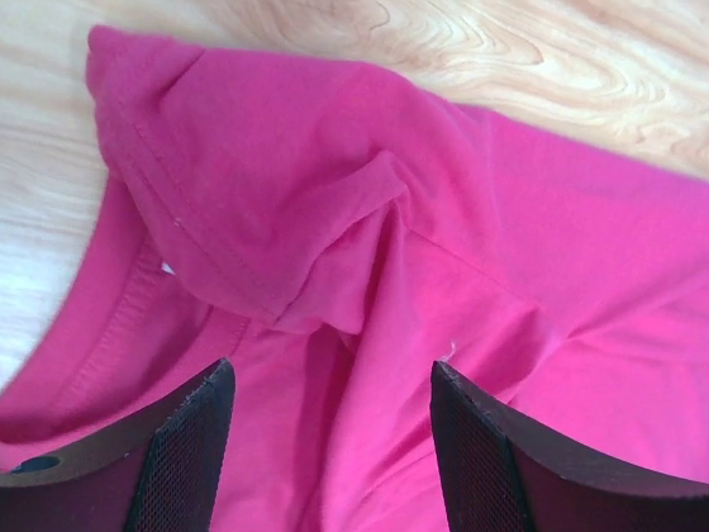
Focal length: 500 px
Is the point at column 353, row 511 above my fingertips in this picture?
No.

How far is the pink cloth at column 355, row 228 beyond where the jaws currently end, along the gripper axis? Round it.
Approx. 3 inches.

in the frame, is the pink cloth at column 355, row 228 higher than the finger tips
Yes.

